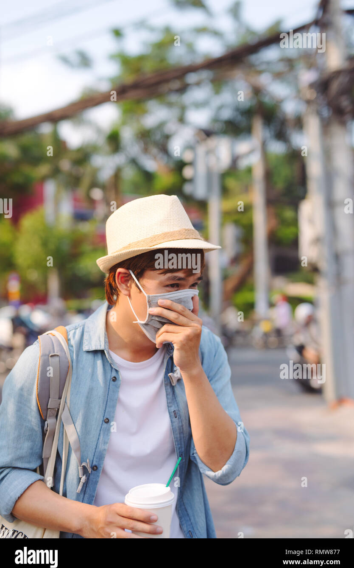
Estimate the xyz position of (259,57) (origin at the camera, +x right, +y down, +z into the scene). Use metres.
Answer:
(1.71, -4.68, 11.75)

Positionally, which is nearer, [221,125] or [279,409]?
[279,409]

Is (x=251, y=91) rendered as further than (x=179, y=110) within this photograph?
No

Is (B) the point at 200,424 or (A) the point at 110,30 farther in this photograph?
(A) the point at 110,30

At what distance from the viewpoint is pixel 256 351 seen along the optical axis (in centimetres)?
1724

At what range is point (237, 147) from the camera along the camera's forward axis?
11.0 meters

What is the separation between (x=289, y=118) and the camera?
9.49 metres

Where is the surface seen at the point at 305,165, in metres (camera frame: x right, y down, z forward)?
(2.09, -1.93, 9.28)

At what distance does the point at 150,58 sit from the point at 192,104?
2804 mm

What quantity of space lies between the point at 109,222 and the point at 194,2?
16.0 metres

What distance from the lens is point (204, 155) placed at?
9.90 m

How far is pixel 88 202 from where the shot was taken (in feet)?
82.1

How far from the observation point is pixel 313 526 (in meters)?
3.97

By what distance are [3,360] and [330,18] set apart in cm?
903

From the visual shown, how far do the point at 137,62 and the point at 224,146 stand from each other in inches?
523

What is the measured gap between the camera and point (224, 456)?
167cm

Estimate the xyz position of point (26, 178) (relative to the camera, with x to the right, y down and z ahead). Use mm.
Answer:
(-7086, -4937, 26767)

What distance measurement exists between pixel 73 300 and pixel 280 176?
1326cm

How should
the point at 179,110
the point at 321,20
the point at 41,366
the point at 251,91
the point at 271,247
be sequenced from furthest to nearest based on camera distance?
1. the point at 271,247
2. the point at 179,110
3. the point at 251,91
4. the point at 321,20
5. the point at 41,366

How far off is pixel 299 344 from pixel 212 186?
3.15 metres

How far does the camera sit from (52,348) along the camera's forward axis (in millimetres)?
1675

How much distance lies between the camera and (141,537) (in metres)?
1.48

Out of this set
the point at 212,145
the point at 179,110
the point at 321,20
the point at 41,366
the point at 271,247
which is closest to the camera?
the point at 41,366
